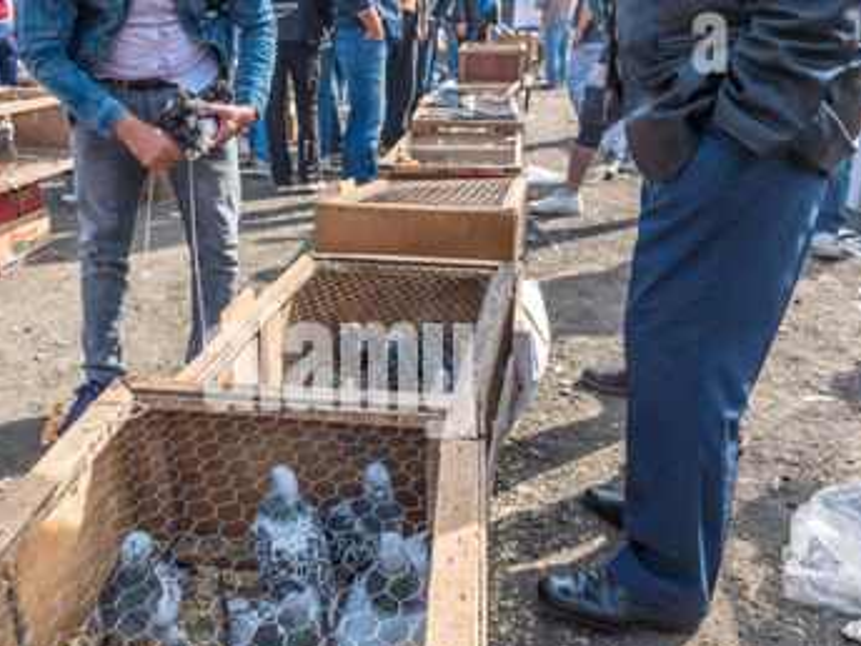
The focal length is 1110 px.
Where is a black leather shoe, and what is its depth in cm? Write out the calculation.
Pixel: (601, 604)
Edges: (539, 587), (697, 629)
Size in pixels = √((697 − 539)² + (629 − 587)²) = 163 px
Actual size ≈ 32.3 cm
Distance from the camera = focal length × actual size ÷ size in pixels = 1110 × 32.3 ÷ 163 = 220.0 cm
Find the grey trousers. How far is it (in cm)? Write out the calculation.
Pixel: (118, 226)
Edges: (123, 374), (156, 93)
Size in pixels = √((156 − 123)² + (374 − 93)²) = 283 px
Actual size ≈ 67.7 cm
Distance from the camera = focal length × actual size ÷ size in pixels = 1110 × 67.7 ÷ 283 = 265.5 cm
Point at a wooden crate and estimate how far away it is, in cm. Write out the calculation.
Pixel: (424, 219)
Edges: (316, 221), (521, 216)
Size in pixels = √((521 − 316)² + (221 − 216)²) = 205 px
Actual size ≈ 51.2 cm
Distance from the camera = focal length × actual size ÷ size in pixels = 1110 × 51.2 ÷ 205 = 277.2 cm
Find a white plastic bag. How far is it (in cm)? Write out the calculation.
Pixel: (529, 346)
Edges: (514, 426), (534, 281)
Size in pixels = √((534 − 514)² + (426 − 281)²) = 146 px
Actual size ≈ 35.0 cm
Distance from the camera = focal length × actual size ÷ size in pixels = 1110 × 35.0 ÷ 146 = 266.1 cm
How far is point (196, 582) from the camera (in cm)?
208.3
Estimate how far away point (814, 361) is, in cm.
335.0
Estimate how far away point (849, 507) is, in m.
2.44
